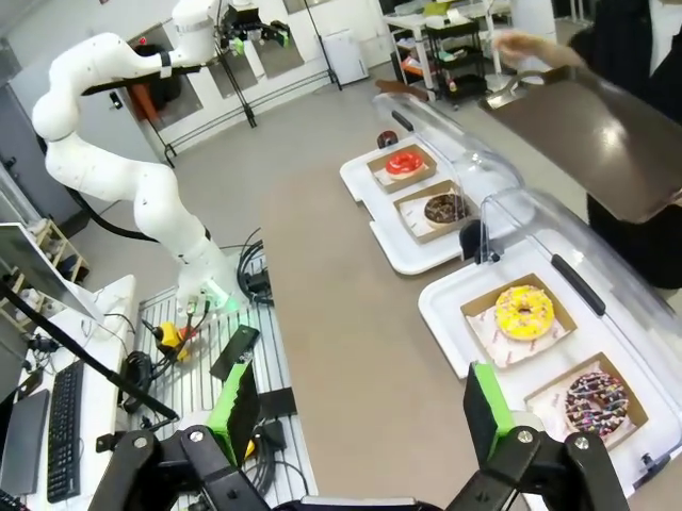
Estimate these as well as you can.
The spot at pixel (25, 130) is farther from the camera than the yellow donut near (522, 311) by 2.61 metres.
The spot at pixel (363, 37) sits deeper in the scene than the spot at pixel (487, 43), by 1.11 metres.
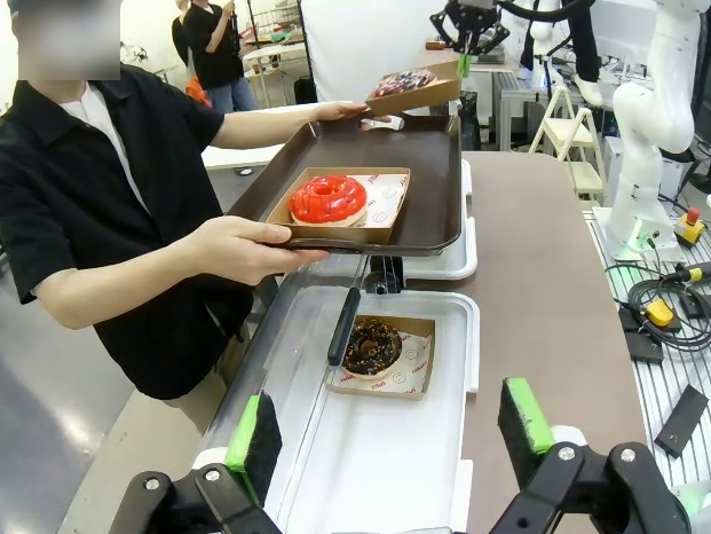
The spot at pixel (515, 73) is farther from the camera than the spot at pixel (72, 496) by 0.91 metres.
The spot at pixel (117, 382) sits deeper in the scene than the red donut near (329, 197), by 1.25 metres.
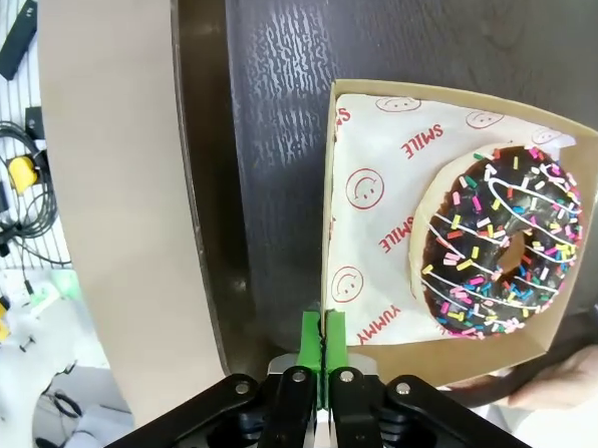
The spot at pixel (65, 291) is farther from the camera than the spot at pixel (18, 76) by 0.12 metres.
